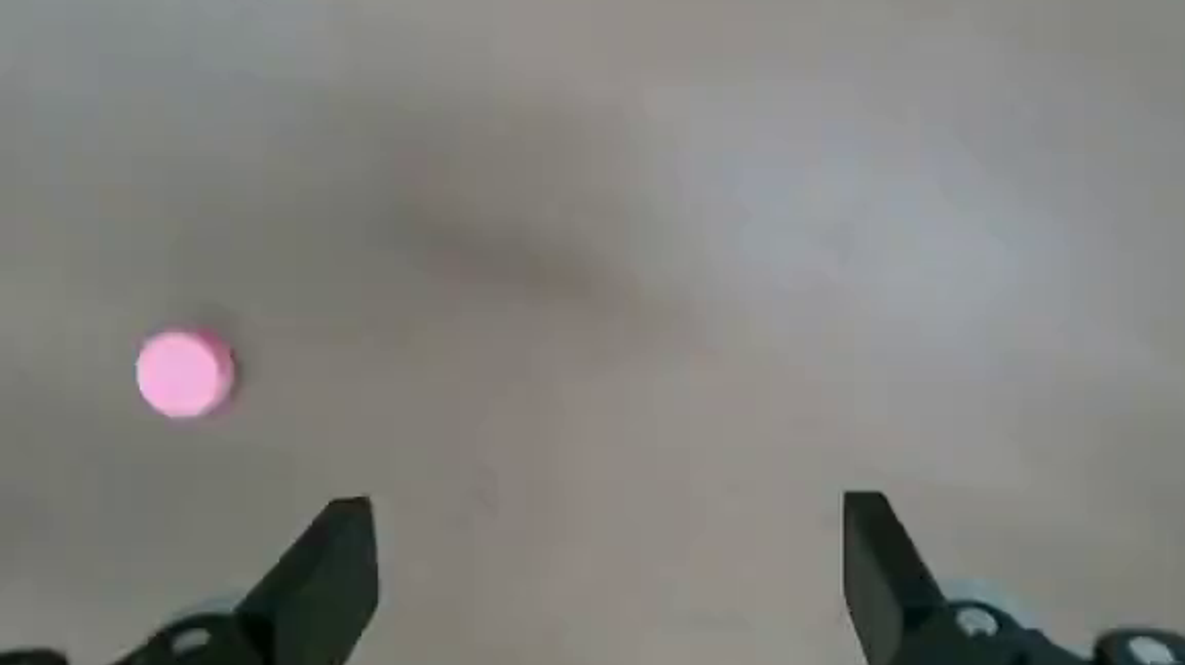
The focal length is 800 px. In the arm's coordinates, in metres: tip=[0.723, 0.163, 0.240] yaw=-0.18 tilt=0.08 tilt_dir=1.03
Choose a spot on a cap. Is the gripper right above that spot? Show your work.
Cap: pixel (185, 372)
Where the gripper would land: (631, 312)
Gap right in the image ≈ -0.210 m
Gap up in the image ≈ -0.026 m
Image right, in the arm's axes = (cos(yaw), sin(yaw)) = (cos(-0.18), sin(-0.18)) = (0.984, -0.179)
Image up, in the arm's axes = (-sin(yaw), cos(yaw)) = (0.179, 0.984)
Move = gap right × image right + gap up × image up = -0.210 × (0.984, -0.179) + (-0.026) × (0.179, 0.984) = (-0.211, 0.012) m
Target = tip + move = (0.723, 0.163) + (-0.211, 0.012) = (0.512, 0.175) m
Length of the move = √((-0.211)² + 0.012²) = 0.211 m
Lined up (within 0.02 m)? 0.211 ≥ 0.02, so no
